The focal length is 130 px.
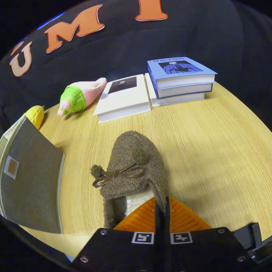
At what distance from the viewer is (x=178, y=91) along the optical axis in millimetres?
314

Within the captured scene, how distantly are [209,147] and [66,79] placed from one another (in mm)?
802

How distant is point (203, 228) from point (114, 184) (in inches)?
4.26

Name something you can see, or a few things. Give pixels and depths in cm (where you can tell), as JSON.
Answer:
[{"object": "yellow toy", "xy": [35, 116]}, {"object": "shoe", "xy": [134, 171], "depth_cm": 15.1}, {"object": "table", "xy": [223, 155], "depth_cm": 20.2}, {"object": "white book", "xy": [124, 100], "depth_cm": 37.7}, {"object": "box", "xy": [30, 183]}]

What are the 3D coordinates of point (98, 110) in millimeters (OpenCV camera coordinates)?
(-114, -85, 374)

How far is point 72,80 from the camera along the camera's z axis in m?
0.637

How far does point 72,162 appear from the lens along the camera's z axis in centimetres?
31.4

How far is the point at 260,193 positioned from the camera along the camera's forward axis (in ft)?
0.405

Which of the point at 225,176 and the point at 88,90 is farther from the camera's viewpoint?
the point at 88,90

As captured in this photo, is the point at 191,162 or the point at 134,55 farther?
the point at 134,55

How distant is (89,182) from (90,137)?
5.89 inches

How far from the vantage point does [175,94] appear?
32.6 centimetres

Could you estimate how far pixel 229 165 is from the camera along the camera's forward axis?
185mm

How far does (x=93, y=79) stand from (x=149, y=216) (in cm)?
75.6

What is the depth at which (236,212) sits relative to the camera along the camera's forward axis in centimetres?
12.3

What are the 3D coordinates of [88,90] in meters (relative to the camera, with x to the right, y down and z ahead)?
(-0.170, -0.178, 0.408)

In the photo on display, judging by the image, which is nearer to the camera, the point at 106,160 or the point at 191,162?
the point at 191,162

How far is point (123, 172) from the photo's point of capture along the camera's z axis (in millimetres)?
152
